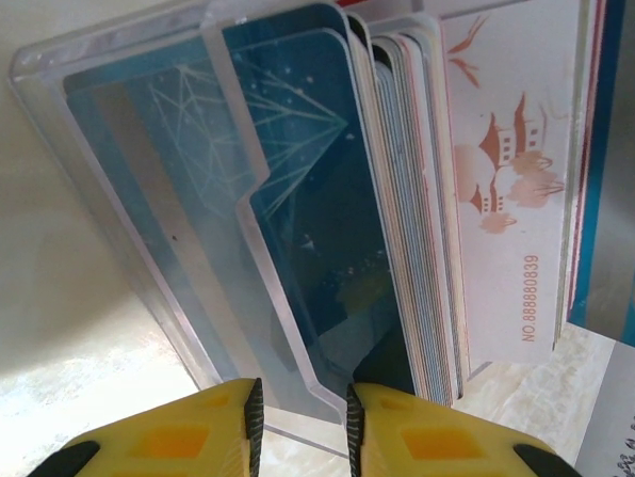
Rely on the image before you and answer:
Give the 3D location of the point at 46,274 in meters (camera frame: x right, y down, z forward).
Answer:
(-0.058, 0.008, 0.086)

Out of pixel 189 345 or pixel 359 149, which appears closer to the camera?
pixel 359 149

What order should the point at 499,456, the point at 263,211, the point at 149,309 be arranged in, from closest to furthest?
1. the point at 499,456
2. the point at 263,211
3. the point at 149,309

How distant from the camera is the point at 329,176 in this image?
0.246ft

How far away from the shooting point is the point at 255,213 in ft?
0.28

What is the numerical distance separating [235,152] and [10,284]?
54 mm

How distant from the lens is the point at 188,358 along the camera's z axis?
11.5 cm

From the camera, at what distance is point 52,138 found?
0.08m

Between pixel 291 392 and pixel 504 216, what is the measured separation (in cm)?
6.8

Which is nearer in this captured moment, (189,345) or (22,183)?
(22,183)

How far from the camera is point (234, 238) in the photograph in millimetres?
89

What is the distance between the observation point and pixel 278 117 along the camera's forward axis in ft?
0.24

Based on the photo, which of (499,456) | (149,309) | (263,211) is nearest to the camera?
(499,456)

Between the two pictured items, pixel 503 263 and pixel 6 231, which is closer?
pixel 6 231

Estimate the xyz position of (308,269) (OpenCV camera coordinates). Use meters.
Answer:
(-0.002, 0.006, 0.086)

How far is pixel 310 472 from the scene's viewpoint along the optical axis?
0.17 m

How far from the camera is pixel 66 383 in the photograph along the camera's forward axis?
0.10 meters

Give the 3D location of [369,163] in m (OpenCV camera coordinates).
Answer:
(0.009, -0.013, 0.072)

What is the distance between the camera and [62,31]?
0.08m

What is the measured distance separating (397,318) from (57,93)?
0.261 feet

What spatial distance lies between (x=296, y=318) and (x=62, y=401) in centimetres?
5.9

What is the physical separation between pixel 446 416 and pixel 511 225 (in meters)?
0.05
